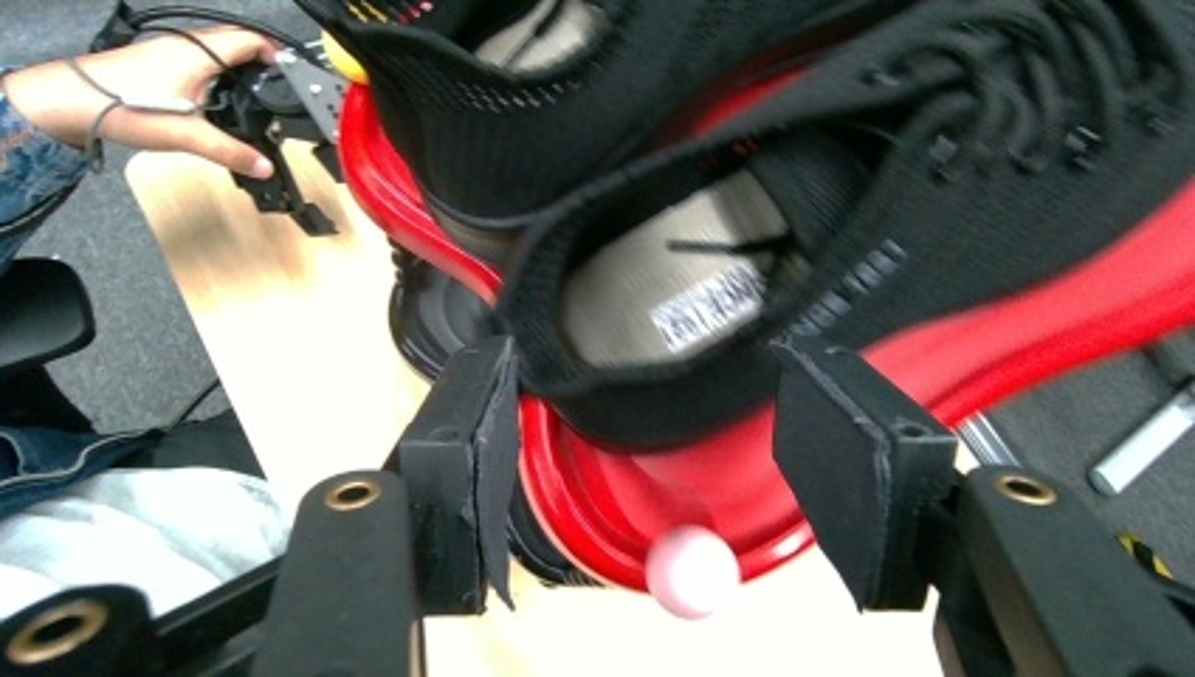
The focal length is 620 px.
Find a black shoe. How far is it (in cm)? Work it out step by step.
Location: (1027, 150)
Edges: (806, 77), (917, 323)
Size in the image = sqrt((917 - 806)^2 + (323 - 77)^2) = 270 px
True size: about 8.2 cm
Depth = focal length * true size / size in the image = 620 * 8.2 / 270 = 18.8 cm
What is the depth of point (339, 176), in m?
0.54
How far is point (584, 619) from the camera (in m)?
0.51
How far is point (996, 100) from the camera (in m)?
0.17
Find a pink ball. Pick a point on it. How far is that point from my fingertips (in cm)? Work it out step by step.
Where the fingertips would meet: at (645, 374), depth: about 11.2 cm
Pink ball: at (694, 576), depth: about 20.9 cm
Forward = object depth - fingertip depth = 20.9 - 11.2 = 9.7 cm
Right of the fingertips: about 2.5 cm
Down from the fingertips: about 7.5 cm
Straight-line distance = sqrt(forward^2 + right^2 + down^2) = sqrt(9.7^2 + 2.5^2 + 7.5^2) = 12.5 cm
